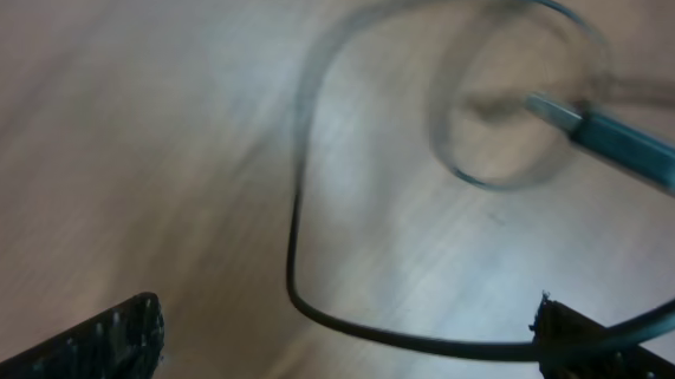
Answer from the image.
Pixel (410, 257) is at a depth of 257 mm.
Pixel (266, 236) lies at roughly 245 mm from the camera.
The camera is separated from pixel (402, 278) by 257 mm.
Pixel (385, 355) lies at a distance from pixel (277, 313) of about 80 mm.
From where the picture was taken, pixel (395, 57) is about 244 mm away.
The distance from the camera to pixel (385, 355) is 261 mm.
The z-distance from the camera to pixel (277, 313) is 250 mm.
